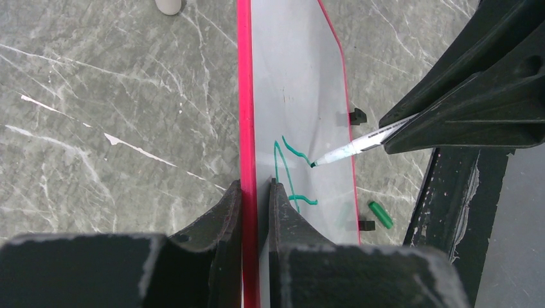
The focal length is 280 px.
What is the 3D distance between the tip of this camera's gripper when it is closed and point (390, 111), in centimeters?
9.7

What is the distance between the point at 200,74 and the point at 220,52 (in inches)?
1.75

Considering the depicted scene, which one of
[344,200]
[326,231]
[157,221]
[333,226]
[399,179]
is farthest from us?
[399,179]

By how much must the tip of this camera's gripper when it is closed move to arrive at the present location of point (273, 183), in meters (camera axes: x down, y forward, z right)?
(-0.004, -0.008, 0.007)

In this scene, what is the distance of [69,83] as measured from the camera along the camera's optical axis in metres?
0.356

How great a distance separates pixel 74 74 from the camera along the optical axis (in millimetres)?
359

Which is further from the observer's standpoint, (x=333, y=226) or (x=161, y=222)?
(x=161, y=222)

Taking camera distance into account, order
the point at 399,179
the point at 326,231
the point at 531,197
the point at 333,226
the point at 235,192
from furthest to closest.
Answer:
the point at 531,197, the point at 399,179, the point at 333,226, the point at 326,231, the point at 235,192

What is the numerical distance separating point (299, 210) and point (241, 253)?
6.9 centimetres

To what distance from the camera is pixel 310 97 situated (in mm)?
223

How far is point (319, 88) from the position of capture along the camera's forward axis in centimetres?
25.6

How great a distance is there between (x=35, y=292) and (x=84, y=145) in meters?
0.379

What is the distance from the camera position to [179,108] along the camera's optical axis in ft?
1.228

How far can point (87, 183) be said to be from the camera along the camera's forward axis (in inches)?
13.34

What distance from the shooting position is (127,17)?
1.262 feet

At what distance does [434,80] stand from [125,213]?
13.71 inches

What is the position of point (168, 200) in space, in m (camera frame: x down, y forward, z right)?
(0.057, 0.351, -0.131)

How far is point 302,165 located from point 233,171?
0.638 feet

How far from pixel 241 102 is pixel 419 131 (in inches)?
4.06

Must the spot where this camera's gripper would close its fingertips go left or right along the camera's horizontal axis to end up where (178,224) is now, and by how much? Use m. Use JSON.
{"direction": "left", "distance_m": 0.112}

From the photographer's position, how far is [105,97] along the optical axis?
36.1cm

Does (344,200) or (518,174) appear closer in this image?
(344,200)

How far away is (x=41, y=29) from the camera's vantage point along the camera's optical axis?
14.27 inches

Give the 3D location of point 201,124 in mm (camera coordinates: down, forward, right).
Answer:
(-43, 375, -95)

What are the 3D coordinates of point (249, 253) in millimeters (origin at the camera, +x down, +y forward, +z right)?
(40, 115, -9)

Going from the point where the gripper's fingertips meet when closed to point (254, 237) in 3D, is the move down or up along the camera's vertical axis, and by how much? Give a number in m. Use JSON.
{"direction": "down", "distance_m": 0.017}

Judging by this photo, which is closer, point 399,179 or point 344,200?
point 344,200
